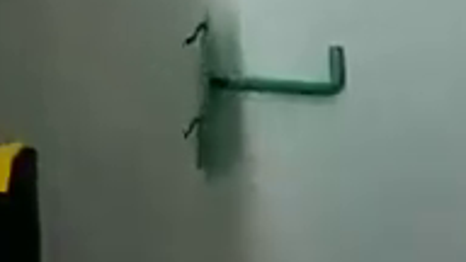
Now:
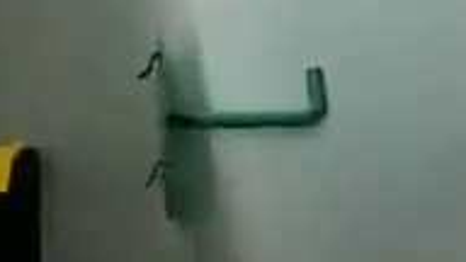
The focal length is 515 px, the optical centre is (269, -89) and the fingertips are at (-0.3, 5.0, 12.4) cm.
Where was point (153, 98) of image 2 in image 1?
[195, 62]
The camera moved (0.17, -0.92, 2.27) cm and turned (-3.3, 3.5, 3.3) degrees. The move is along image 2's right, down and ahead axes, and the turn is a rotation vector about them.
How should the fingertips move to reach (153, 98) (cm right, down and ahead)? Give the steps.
In image 1: (195, 62)
Lens distortion: too large to triangulate
Depth ≈ 12.5 cm
Right of the camera ≈ -3.0 cm
Down from the camera ≈ 4.8 cm
Offset = (right, down, depth) - fingertips = (-3.0, 4.8, 12.5) - (-0.3, 5.0, 12.4) = (-2.7, -0.2, 0.1) cm
Would the fingertips close on that exact spot? maybe
